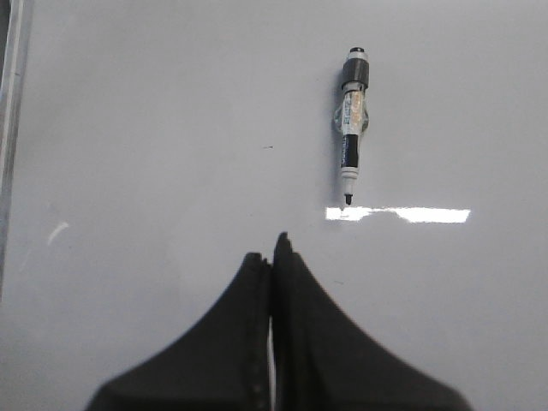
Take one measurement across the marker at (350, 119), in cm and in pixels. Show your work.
True span ≈ 13.8 cm
Endpoints: (349, 205), (352, 48)
Span in the image = √((352 − 349)² + (205 − 48)²) = 157 px
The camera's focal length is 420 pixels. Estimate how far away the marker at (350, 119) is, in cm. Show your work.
Distance from the camera = focal length × true span / span in the image = 420 × 13.8 / 157 = 36.9 cm
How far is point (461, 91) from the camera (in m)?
0.38
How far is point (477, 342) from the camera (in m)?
0.34
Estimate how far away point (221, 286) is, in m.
0.36
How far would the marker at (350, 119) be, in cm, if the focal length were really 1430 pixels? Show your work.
Distance from the camera = focal length × true span / span in the image = 1430 × 13.8 / 157 = 125.7 cm
